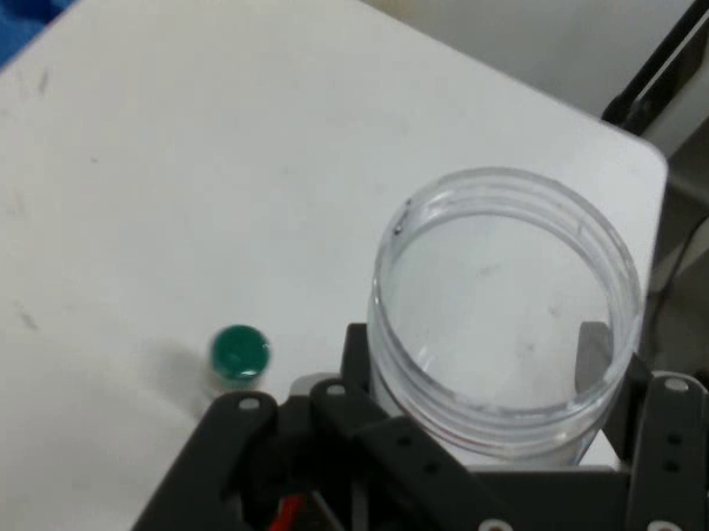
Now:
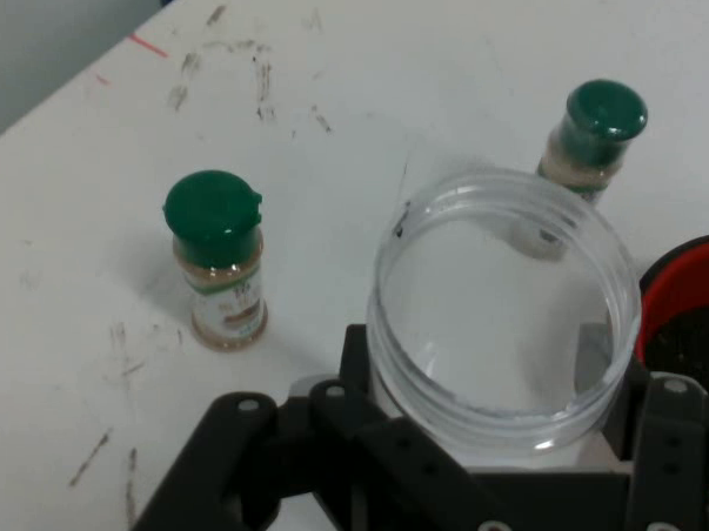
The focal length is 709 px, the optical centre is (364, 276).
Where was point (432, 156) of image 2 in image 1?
[129, 346]
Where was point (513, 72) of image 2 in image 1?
[205, 253]
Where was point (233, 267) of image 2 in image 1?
out of view
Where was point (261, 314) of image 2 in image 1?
out of view
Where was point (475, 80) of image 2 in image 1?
[172, 264]
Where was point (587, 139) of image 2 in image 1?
[221, 383]
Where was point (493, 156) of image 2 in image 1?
[183, 340]
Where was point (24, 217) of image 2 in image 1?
out of view
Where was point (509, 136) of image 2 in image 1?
[199, 318]
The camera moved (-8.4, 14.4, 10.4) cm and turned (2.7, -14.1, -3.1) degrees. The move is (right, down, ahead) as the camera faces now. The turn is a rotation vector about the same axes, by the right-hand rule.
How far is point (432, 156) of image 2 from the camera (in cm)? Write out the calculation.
Same point in image 1: (129, 346)
Lens distortion: small
Corrected for the turn = (129, 346) rotated by (-2.7, 14.1, 3.1) degrees = (307, 368)
Disparity in y = 368 - 156 = 212 px
Pixels from centre = 368 - 276 = 92 px
Depth = (focal length * move down - pixels from centre * move ahead) / disparity = (709 * 14.4 - 92 * 10.4) / 212 = (10209.6 - 956.8) / 212 = 9252.8 / 212 = 43.6 cm
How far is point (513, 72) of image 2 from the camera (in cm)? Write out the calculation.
Same point in image 1: (205, 253)
Lens distortion: small
Corrected for the turn = (205, 253) rotated by (-2.7, 14.1, 3.1) degrees = (383, 283)
Disparity in y = 283 - 72 = 211 px
Pixels from centre = 283 - 276 = 7 px
Depth = (focal length * move down - pixels from centre * move ahead) / disparity = (709 * 14.4 - 7 * 10.4) / 211 = (10209.6 - 72.8) / 211 = 10136.8 / 211 = 48.0 cm
